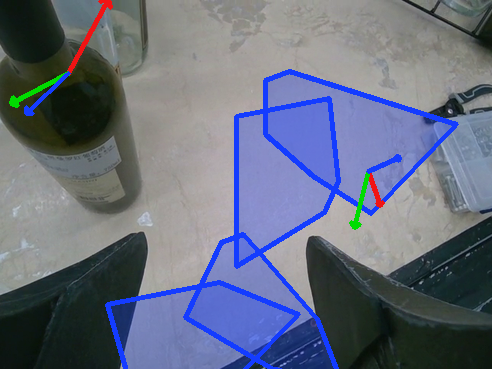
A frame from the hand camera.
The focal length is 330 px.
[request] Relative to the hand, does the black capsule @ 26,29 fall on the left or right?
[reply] Left.
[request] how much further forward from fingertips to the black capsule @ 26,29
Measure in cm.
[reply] About 6.2 centimetres.
